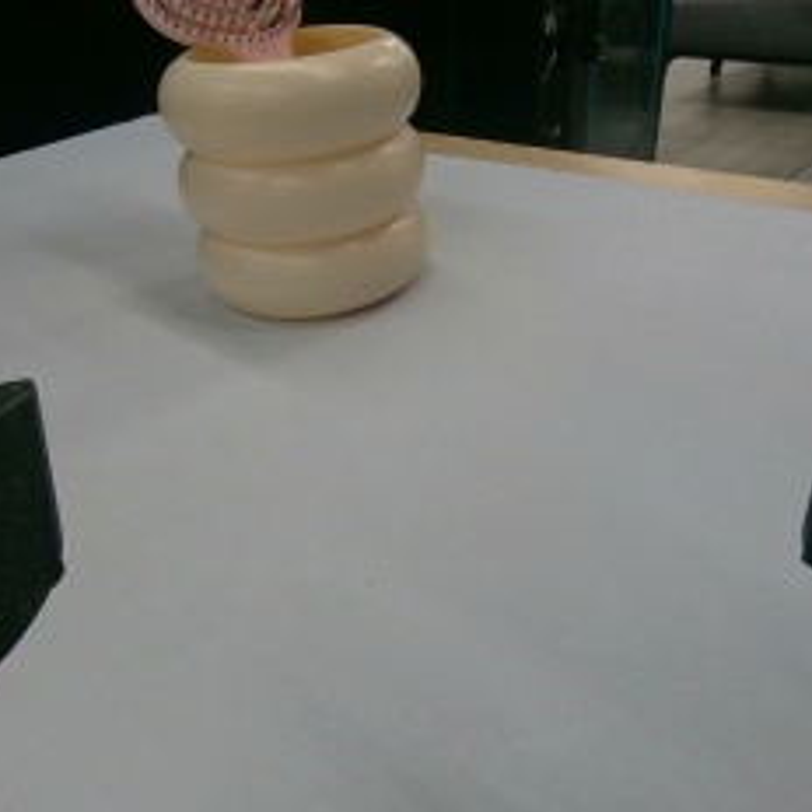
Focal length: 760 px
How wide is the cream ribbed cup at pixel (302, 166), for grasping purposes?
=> 95 millimeters
